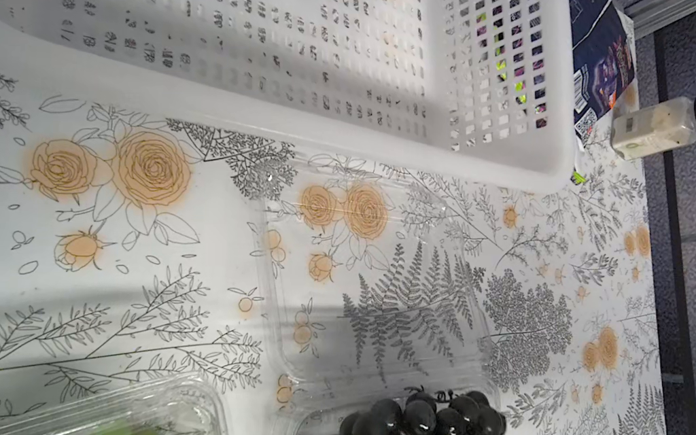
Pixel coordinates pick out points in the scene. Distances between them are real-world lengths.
point (302, 276) to point (171, 325) dist - 8.6 cm
point (614, 132) to point (440, 26) dist - 32.4 cm
point (347, 107) to point (599, 47) dist - 32.0 cm
depth of point (440, 26) - 40.1 cm
point (302, 276)-to-point (614, 132) depth gap - 28.3 cm
point (171, 325) depth estimate - 25.1 cm
point (599, 47) distance from lens - 49.3 cm
